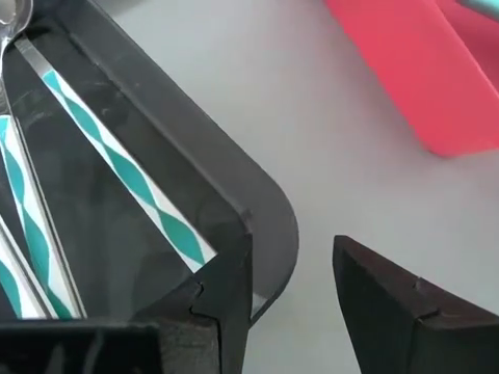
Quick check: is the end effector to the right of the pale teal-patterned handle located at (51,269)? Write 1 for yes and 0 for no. 1
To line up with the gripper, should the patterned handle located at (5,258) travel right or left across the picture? Right.
